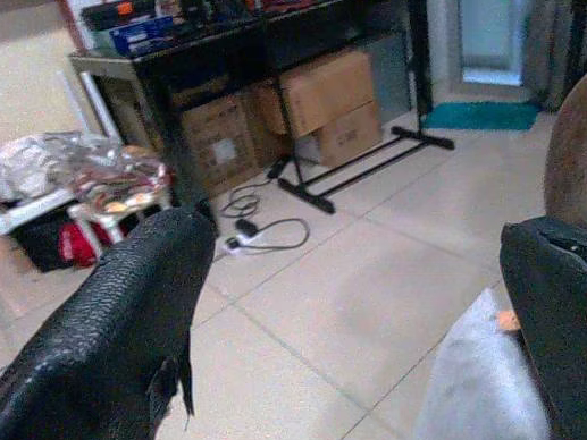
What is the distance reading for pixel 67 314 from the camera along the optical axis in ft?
0.218

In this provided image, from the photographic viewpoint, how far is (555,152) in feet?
2.284

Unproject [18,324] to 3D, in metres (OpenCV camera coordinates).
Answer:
(-0.866, 0.331, 1.535)

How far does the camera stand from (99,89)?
169.2 centimetres

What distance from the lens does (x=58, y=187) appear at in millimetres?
1711

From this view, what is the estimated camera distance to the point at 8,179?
5.459 ft

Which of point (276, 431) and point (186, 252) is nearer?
point (186, 252)

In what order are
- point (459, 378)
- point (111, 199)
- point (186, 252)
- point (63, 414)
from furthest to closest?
1. point (111, 199)
2. point (459, 378)
3. point (186, 252)
4. point (63, 414)

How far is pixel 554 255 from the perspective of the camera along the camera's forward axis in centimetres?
7.9

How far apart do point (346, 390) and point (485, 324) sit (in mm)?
477

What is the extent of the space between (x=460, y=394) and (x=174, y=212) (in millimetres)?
618

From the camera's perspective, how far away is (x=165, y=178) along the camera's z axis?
154.6 cm

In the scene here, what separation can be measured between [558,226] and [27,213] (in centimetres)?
183.5

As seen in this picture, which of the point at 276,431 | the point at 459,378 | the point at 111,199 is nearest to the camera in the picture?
the point at 459,378

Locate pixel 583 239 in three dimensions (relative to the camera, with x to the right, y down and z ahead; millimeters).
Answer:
(50, 3, 76)

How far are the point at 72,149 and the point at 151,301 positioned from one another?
1590mm

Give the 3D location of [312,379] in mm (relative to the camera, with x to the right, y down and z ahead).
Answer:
(48, 372, 1095)

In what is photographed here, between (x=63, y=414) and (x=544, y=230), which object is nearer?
(x=63, y=414)

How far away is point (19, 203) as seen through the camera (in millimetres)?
1693

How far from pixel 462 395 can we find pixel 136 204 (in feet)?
3.861

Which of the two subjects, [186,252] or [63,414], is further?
[186,252]

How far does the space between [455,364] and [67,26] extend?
1.860 metres

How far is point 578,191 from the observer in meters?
0.681
